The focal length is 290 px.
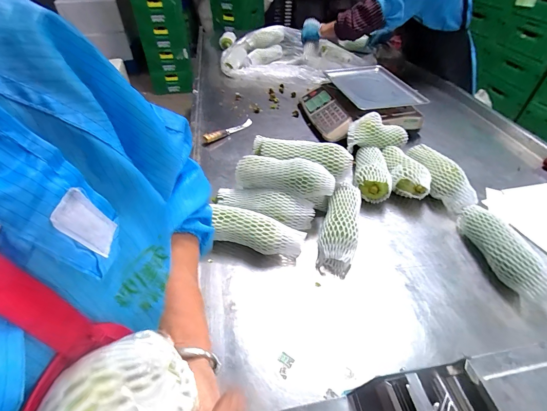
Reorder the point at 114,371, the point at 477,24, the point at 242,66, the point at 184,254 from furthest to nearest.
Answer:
the point at 477,24
the point at 242,66
the point at 184,254
the point at 114,371

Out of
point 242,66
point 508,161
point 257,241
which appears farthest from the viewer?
point 242,66

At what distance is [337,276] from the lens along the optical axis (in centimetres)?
59.9

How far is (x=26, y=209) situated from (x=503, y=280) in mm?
730

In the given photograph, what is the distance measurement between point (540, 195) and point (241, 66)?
1199mm

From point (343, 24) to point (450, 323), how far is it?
1.10 metres

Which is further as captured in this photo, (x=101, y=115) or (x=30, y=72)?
(x=101, y=115)

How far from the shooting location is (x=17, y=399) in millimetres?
132

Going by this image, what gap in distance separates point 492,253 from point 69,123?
0.71 metres

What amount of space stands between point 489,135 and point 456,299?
2.304 feet

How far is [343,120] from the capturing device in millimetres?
916

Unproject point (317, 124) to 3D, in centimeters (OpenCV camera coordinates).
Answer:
(15.0, -27.5, 97.8)

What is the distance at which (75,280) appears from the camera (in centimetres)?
16.5

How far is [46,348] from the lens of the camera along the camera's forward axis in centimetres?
15.3

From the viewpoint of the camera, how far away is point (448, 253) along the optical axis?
0.63m

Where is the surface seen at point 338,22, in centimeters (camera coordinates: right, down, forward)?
(25.8, -72.3, 113.3)

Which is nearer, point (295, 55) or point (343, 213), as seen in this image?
point (343, 213)

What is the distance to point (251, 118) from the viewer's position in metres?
1.03

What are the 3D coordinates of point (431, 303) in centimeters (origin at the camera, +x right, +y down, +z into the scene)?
(30.0, 18.6, 54.5)

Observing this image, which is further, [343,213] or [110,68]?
[343,213]

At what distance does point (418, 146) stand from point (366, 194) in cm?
23.2

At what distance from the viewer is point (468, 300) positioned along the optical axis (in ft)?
1.80

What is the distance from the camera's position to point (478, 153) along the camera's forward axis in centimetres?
88.0
